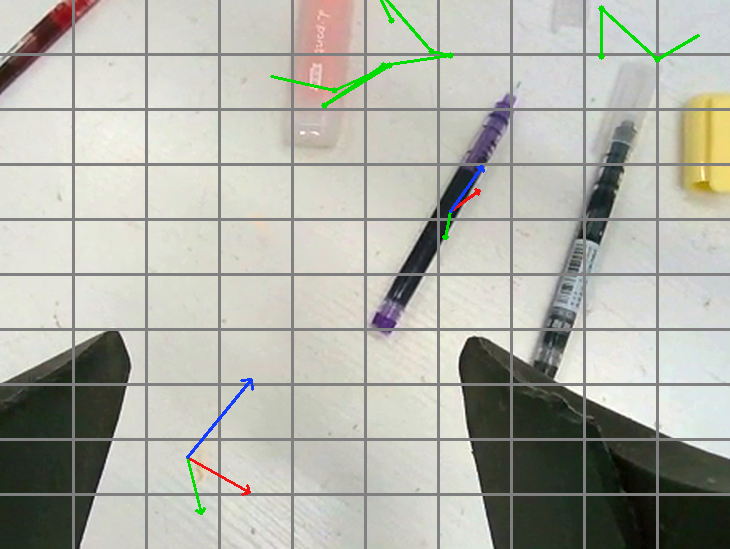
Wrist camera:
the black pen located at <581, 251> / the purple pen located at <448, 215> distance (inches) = 2
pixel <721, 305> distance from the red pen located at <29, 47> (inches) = 13
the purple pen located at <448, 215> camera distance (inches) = 10
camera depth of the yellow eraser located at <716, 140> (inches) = 10
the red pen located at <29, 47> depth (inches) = 11
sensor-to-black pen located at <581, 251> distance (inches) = 10
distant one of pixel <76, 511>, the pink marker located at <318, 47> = pink marker located at <318, 47>
